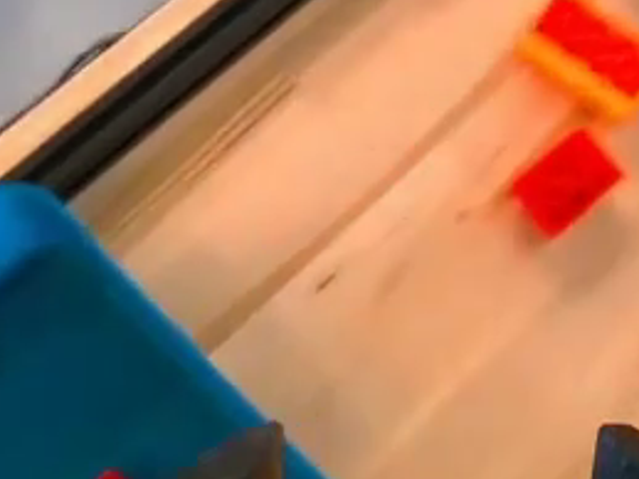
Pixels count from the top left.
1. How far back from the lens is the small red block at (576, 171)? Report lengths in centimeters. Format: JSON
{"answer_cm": 36.8}
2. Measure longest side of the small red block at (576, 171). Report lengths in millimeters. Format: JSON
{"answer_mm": 47}
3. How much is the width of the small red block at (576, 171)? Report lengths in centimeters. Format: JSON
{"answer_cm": 3.2}
